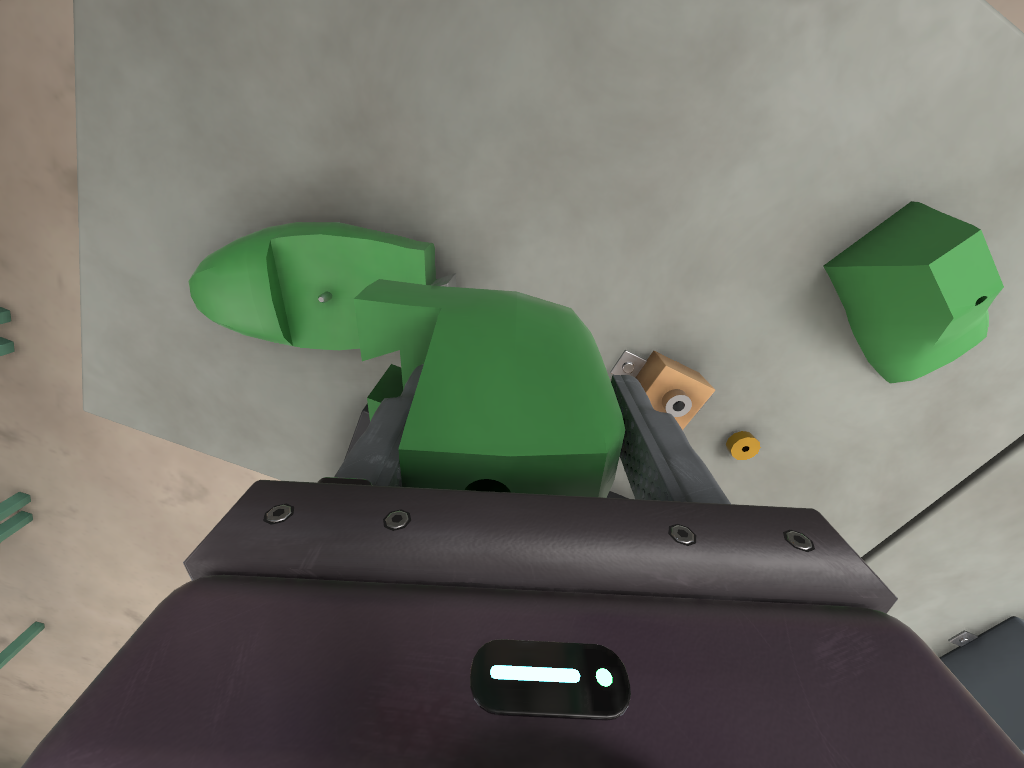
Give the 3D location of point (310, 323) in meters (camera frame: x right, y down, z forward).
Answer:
(-0.148, -0.045, 0.288)

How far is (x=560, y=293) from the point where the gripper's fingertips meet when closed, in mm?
168

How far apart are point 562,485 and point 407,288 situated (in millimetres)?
108

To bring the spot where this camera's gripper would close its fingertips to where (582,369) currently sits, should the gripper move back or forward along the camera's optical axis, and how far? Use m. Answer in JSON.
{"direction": "back", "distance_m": 0.032}

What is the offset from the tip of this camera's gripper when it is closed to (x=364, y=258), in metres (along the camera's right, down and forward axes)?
(-0.106, -0.088, 0.103)

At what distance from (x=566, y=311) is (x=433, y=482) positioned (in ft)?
0.328

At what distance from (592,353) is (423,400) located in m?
0.067

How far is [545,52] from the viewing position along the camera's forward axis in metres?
0.243

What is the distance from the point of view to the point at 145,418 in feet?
1.223

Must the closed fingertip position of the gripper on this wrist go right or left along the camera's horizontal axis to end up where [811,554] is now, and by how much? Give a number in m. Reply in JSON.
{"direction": "right", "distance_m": 0.046}

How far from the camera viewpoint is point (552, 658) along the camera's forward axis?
1.92 inches

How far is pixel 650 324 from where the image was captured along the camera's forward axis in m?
0.321

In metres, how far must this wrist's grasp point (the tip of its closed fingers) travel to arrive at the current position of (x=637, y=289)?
0.188

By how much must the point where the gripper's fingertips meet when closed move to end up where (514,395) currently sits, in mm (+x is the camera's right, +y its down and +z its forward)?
(-5, 1, -48)

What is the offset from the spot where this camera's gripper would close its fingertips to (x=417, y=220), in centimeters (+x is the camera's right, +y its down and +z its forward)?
(-7.5, -12.3, 12.5)

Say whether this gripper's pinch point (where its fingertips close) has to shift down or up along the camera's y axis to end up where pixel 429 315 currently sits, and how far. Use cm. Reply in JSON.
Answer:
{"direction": "up", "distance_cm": 2.9}

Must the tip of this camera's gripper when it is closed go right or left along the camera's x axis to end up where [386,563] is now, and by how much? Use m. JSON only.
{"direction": "left", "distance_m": 0.025}

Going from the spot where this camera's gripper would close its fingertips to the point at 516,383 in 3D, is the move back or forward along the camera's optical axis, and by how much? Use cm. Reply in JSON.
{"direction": "back", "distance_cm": 4.4}

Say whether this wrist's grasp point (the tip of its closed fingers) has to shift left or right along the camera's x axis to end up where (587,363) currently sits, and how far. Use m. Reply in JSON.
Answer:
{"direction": "right", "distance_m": 0.021}

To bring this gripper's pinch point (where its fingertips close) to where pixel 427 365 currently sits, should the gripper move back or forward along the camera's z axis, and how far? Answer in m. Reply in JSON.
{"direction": "back", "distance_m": 0.040}
